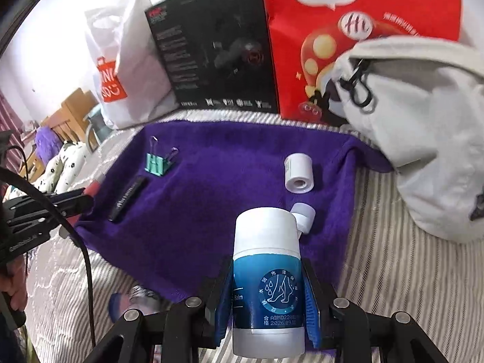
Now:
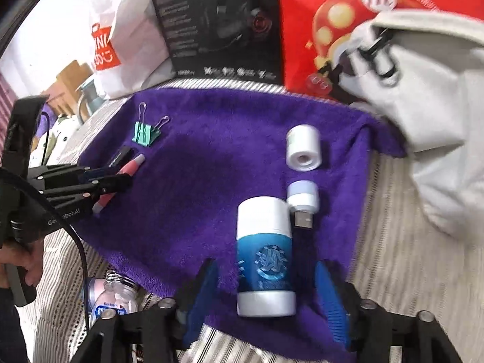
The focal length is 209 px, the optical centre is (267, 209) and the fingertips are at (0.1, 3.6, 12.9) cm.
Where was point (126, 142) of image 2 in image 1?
[140, 172]
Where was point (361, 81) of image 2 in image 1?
[346, 107]
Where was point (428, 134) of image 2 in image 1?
[405, 150]
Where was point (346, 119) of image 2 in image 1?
[334, 144]
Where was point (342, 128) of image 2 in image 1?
[331, 152]
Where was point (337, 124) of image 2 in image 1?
[327, 149]
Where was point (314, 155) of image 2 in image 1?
[308, 179]
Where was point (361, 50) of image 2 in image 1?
[343, 80]
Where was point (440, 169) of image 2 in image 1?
[420, 179]
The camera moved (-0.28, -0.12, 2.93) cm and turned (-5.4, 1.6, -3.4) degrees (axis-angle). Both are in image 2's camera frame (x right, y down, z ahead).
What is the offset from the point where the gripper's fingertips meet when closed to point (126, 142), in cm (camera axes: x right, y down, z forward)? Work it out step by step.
Match in image 1: (140, 172)
Lens distortion: too large to triangulate
Depth by eye ≈ 23.4 cm
Right of the camera ≈ -19.9 cm
Down from the camera ≈ -9.4 cm
Offset = (right, down, depth) - fingertips = (-19.9, -9.4, 23.4) - (0.1, 3.6, 12.9) = (-20.0, -13.0, 10.5) cm
Would closing now pinch that exact spot? no
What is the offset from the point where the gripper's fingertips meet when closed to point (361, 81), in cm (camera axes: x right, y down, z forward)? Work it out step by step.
Match in image 1: (346, 107)
Lens distortion: too large to triangulate
Depth by eye ≈ 14.5 cm
Right of the camera ≈ 8.3 cm
Down from the camera ≈ -11.3 cm
Offset = (right, down, depth) - fingertips = (8.3, -11.3, 14.5) - (0.1, 3.6, 12.9) = (8.2, -14.9, 1.6) cm
Would closing now pinch that exact spot? no
